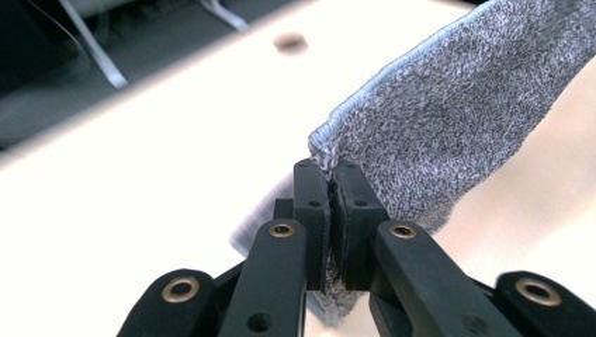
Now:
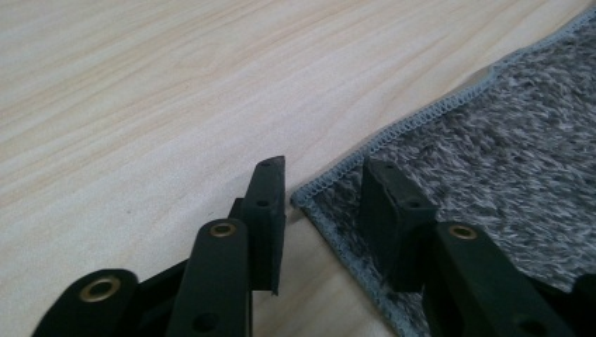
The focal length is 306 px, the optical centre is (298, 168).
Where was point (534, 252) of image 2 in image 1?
hidden
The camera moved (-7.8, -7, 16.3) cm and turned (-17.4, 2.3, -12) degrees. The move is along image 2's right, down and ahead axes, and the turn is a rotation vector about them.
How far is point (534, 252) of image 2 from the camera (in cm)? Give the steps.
Same point in image 1: hidden, so can't triangulate
Depth ≈ 9.3 cm
